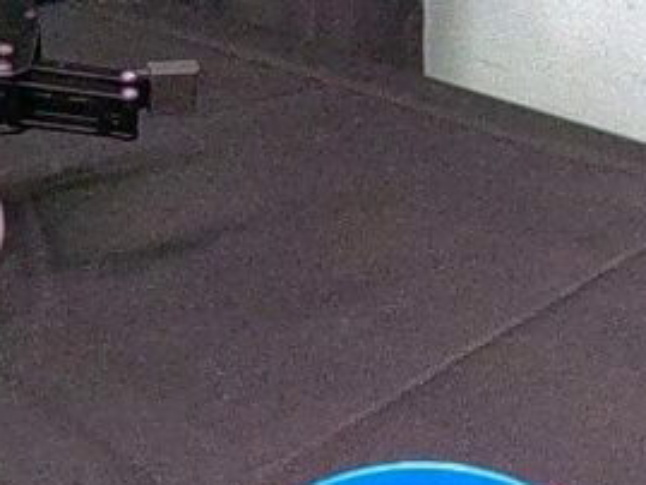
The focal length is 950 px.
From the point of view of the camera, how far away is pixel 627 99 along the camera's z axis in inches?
32.61

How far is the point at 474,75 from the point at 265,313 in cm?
64.6

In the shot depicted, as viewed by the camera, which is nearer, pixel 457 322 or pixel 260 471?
pixel 260 471

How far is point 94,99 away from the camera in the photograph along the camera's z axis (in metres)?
0.337

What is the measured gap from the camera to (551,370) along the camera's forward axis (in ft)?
1.081

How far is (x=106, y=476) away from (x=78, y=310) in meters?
0.105

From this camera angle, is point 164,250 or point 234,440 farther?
point 164,250

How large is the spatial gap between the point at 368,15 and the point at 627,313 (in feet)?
1.825

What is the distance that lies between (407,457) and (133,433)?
89mm

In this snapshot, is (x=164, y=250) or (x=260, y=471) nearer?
(x=260, y=471)

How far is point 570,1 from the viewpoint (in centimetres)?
84.8

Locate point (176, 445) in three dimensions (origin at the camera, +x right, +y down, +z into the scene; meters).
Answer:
(-0.047, 0.065, 0.298)

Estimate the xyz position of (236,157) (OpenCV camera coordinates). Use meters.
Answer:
(-0.046, -0.044, 0.516)

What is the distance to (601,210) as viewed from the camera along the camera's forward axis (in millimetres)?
444

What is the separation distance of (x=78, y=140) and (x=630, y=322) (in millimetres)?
328

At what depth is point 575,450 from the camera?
0.953ft

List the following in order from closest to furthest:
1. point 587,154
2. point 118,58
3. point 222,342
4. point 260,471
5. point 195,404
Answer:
point 260,471, point 195,404, point 222,342, point 587,154, point 118,58

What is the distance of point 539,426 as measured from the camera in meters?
0.301

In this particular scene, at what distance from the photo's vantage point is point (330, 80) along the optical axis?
0.632 meters

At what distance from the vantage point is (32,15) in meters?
0.351

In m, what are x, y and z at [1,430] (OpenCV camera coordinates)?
(-0.105, 0.062, 0.307)

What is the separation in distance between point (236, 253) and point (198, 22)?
400mm

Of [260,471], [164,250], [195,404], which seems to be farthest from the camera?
[164,250]
